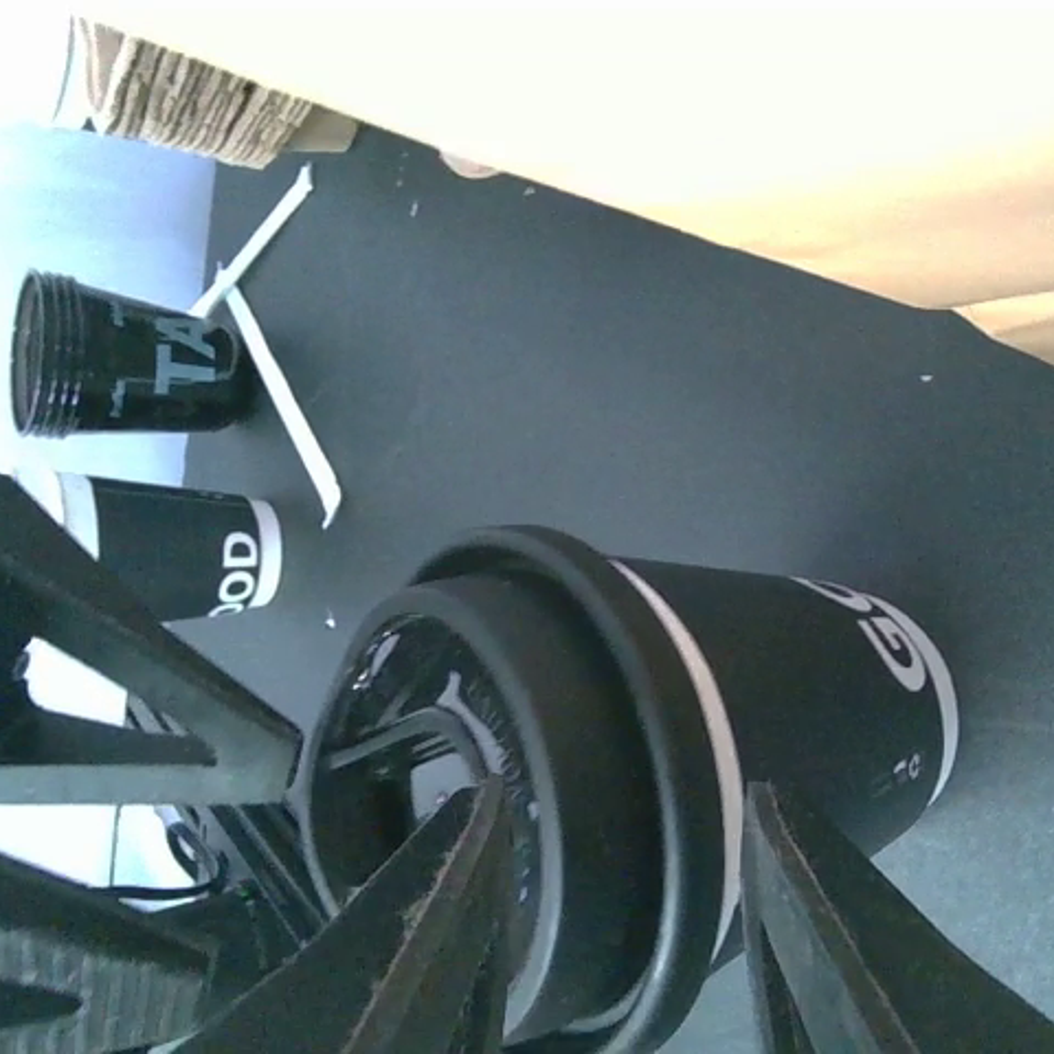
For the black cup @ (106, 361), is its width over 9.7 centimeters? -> no
